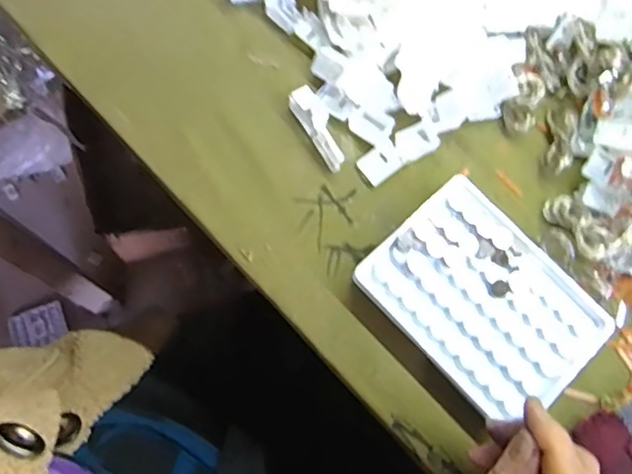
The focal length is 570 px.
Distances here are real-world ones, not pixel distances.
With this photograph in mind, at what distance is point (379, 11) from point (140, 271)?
31.48 inches

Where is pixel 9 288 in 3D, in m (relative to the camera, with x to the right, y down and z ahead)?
(-0.563, 0.094, 1.083)

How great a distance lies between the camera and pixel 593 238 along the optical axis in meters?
0.350

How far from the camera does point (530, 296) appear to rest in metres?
0.335

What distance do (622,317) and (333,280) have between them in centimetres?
18.4

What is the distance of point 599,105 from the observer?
1.195 feet

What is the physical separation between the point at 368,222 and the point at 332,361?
3.49 inches

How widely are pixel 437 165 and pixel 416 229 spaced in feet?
0.200

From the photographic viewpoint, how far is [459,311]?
13.08 inches

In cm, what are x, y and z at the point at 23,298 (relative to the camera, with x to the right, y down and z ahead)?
(-53.4, 11.3, 107.4)

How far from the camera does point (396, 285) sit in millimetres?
334

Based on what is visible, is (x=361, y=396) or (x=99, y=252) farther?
(x=99, y=252)

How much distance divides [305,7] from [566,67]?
0.183 m

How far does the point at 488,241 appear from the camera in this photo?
13.35 inches

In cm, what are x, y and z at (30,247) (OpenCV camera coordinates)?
(-32.7, 1.2, 67.4)

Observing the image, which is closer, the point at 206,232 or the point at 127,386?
the point at 206,232

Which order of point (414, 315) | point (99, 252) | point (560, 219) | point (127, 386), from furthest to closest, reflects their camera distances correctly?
point (99, 252) > point (127, 386) > point (560, 219) > point (414, 315)

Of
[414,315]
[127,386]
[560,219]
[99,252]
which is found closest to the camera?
[414,315]

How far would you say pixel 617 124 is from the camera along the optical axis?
369 millimetres

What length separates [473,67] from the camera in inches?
14.79

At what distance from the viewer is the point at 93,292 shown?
1.062m

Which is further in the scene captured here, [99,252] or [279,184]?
[99,252]

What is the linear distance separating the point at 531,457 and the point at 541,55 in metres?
0.275
